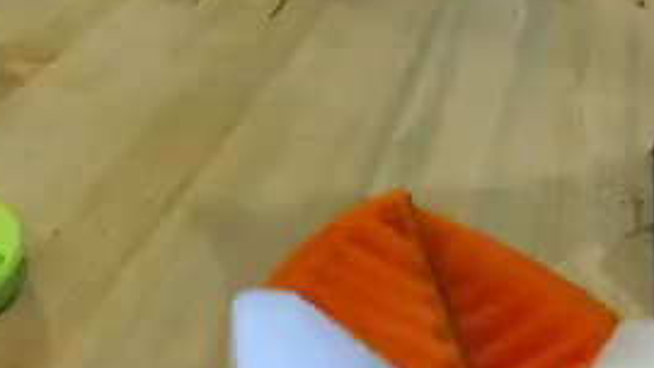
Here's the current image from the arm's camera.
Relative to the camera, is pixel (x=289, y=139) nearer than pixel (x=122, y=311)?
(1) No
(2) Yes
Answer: 1
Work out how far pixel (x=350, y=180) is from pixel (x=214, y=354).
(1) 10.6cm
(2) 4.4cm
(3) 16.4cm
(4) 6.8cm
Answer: 3
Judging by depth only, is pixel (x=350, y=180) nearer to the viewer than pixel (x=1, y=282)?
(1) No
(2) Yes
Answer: 1
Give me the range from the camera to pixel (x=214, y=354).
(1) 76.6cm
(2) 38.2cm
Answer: 2
